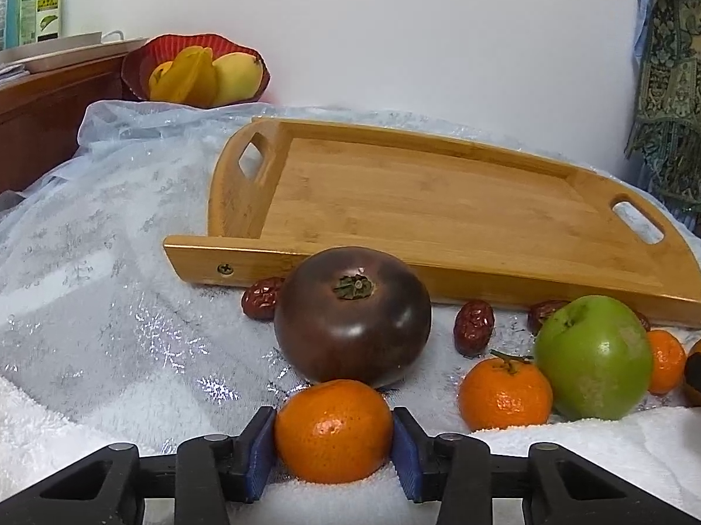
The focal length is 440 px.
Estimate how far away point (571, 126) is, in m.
0.69
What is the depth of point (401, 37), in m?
0.62
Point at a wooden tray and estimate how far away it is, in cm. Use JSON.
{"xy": [498, 225], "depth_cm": 29.2}
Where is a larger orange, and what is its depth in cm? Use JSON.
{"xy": [332, 431], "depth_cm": 12.8}
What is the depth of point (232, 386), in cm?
17.6
